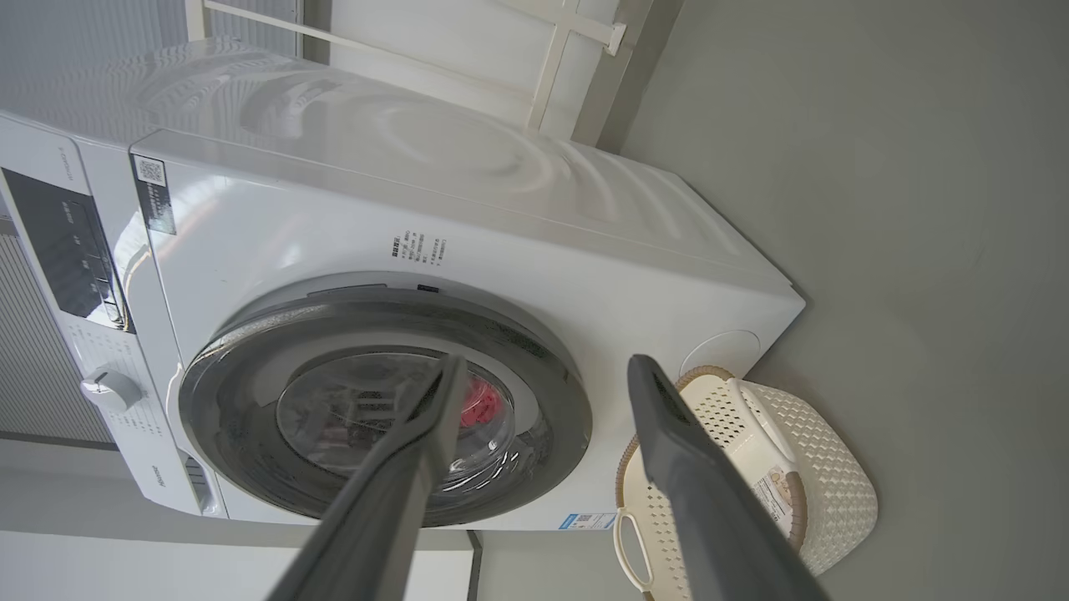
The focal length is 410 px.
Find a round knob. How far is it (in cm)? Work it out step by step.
Location: (108, 391)
Edges: (89, 374), (132, 405)
Size in pixels = sqrt((132 - 89)**2 + (405 - 374)**2) = 53 px
Physical size ~ 5.4 cm
Depth = focal length * physical size / size in pixels = 410 * 5.4 / 53 = 41.8 cm
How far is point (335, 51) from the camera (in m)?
1.00
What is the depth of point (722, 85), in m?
0.73
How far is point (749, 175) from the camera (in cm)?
63.7
